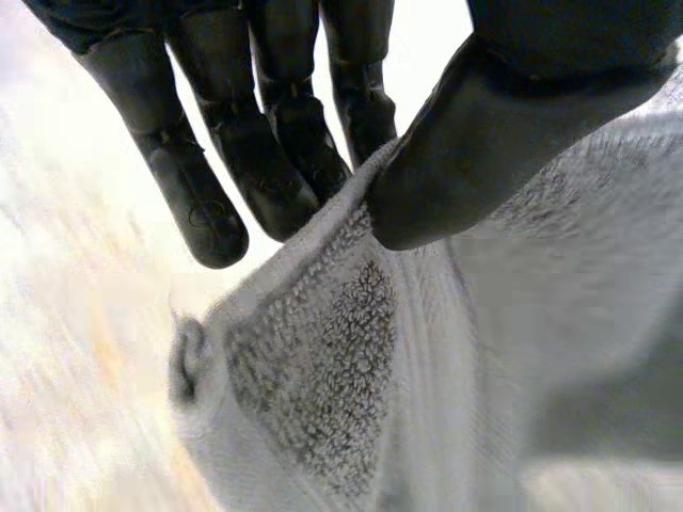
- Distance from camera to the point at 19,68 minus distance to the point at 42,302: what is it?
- 114 mm
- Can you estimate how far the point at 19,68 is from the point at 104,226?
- 293 mm
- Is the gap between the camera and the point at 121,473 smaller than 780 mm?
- yes
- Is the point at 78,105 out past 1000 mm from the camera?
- no
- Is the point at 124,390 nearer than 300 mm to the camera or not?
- no
